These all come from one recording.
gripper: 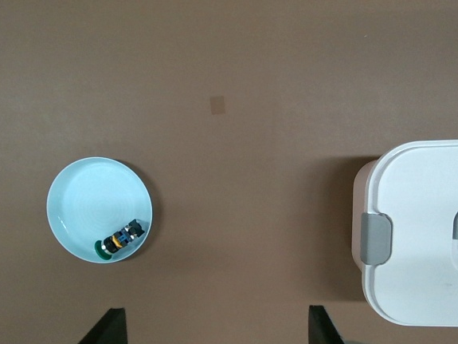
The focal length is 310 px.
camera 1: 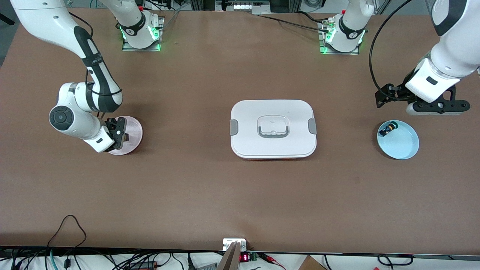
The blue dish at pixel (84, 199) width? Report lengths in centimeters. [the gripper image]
~18.5 cm

